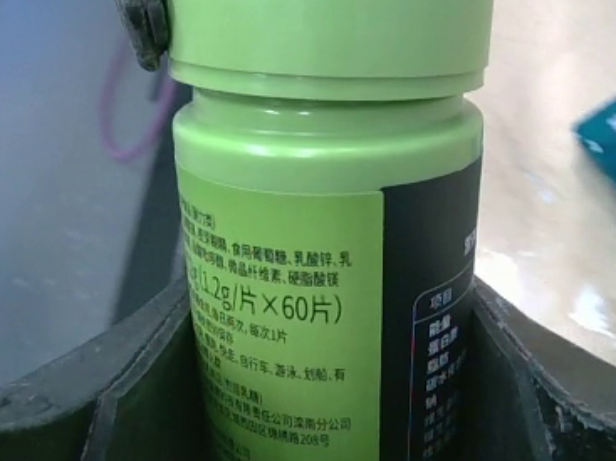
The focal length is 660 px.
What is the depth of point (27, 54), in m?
0.62
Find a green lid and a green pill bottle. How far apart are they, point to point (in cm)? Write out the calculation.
Green lid: pixel (282, 22), depth ≈ 7.9 cm
Green pill bottle: pixel (331, 61), depth ≈ 8.0 cm
Gap across the image ≈ 0.7 cm
Depth gap = 8.0 − 7.9 = 0.1 cm
Total distance = √(gap across the image² + depth gap²) = √(0.7² + 0.1²) = 0.7 cm
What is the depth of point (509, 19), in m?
0.40
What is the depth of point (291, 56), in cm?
8.0
